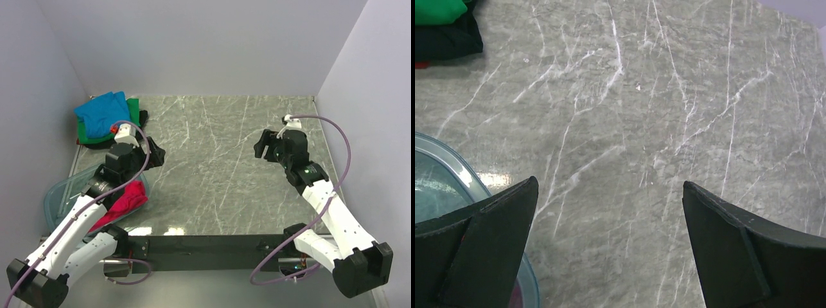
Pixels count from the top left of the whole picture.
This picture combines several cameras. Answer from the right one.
Operator: How far sideways must you move the gripper to be aligned with the black tee located at (450, 41) (cm)? No need to be exact.
Robot: From here, 18 centimetres to the left.
Operator: how far forward along the tool axis is the black tee located at (450, 41) relative to the finger tips
Give it in cm. No need to be exact.
Robot: 18 centimetres in the pointing direction.
